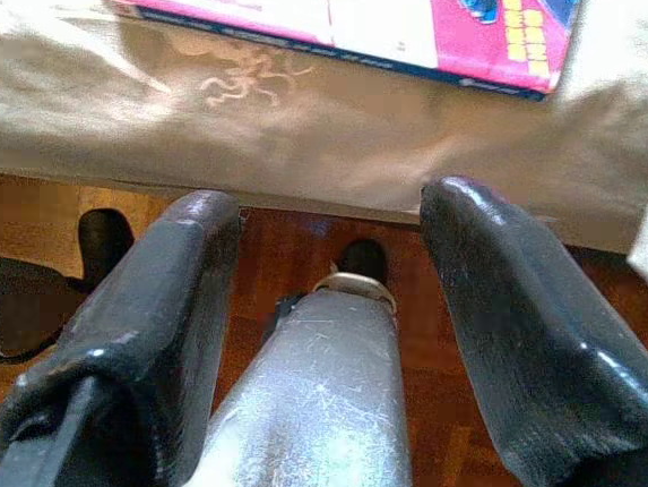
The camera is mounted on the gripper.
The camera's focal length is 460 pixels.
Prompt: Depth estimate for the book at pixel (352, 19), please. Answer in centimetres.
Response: 20.7

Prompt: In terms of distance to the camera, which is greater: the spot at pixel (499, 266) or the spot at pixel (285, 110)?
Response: spot at pixel (285, 110)

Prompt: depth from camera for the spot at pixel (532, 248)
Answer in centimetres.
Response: 6.6

